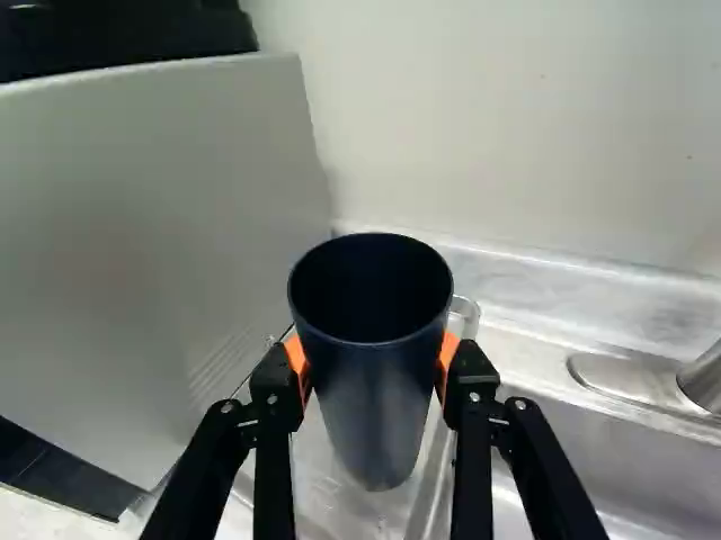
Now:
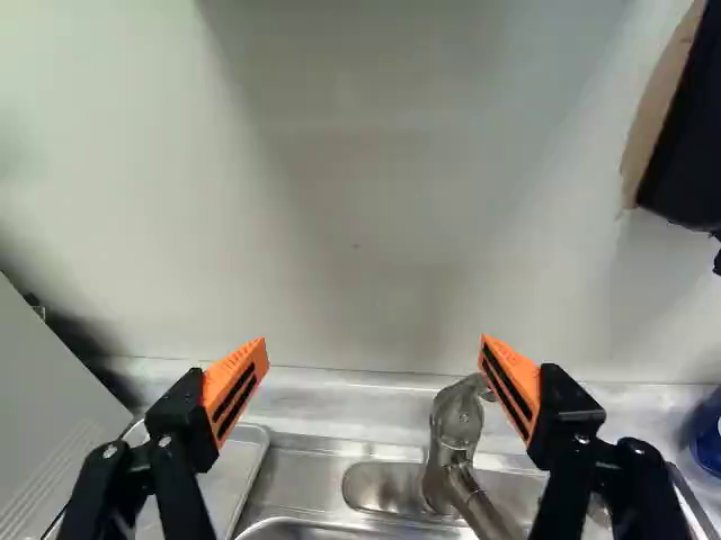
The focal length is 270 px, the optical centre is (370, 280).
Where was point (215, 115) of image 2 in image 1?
out of view
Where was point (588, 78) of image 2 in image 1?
out of view
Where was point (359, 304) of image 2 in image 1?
[669, 153]
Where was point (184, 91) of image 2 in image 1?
out of view
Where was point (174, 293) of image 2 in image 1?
[428, 132]
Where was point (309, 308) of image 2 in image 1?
[591, 157]
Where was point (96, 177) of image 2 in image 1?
out of view
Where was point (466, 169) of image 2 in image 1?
out of view
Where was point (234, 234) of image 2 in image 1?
[556, 40]
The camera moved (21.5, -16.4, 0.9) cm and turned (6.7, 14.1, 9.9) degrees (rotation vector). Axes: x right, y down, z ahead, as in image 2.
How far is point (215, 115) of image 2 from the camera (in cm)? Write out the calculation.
Same point in image 1: out of view, so can't triangulate
Depth by eye ~ 22.8 cm
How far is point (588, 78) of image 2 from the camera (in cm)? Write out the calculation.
Same point in image 1: out of view, so can't triangulate
Depth by eye ~ 18.7 cm
